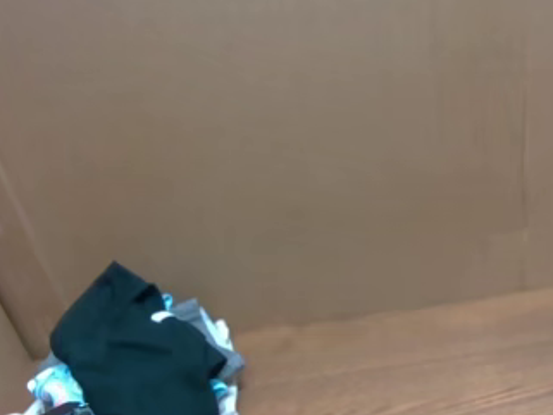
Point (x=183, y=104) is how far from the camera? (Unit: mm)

roughly 882 mm

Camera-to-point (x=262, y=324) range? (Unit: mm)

roughly 1034 mm

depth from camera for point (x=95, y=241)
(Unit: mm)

roughly 994 mm

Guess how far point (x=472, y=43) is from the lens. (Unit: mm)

roughly 804 mm

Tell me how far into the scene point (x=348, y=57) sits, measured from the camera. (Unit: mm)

roughly 830 mm

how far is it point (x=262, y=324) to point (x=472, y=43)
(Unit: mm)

roughly 600 mm

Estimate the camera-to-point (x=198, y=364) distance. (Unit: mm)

roughly 761 mm

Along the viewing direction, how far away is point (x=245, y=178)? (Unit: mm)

roughly 922 mm

